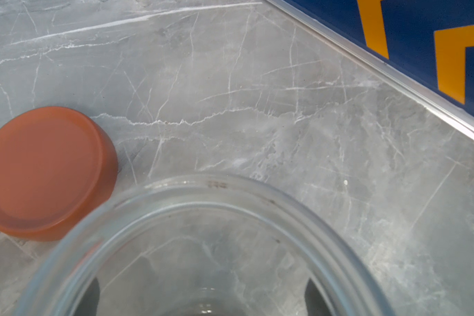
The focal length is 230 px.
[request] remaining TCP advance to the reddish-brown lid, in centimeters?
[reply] 6.9 cm
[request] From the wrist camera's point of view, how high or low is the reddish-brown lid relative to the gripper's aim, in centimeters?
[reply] 1.6 cm up
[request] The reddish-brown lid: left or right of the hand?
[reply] Left
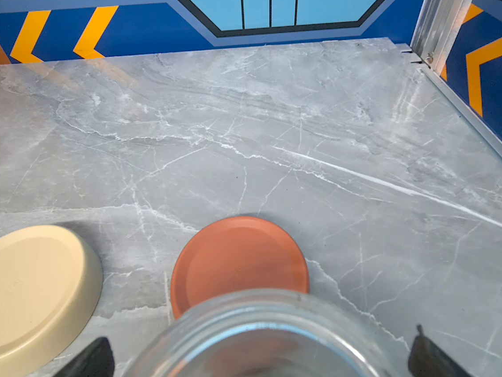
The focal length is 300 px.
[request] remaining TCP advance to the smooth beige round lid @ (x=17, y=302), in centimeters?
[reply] 6.0 cm
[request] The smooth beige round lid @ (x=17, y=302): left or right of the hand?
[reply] Left
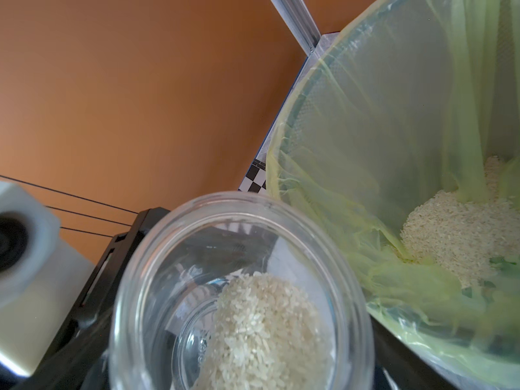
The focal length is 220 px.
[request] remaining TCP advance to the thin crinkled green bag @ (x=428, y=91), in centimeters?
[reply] 17.3 cm
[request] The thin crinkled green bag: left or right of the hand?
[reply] Right
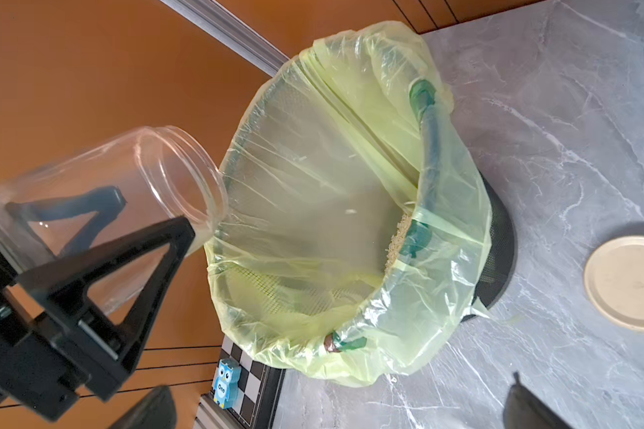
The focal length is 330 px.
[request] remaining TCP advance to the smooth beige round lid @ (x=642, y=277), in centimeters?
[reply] 18.6 cm
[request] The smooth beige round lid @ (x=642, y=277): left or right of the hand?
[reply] Right
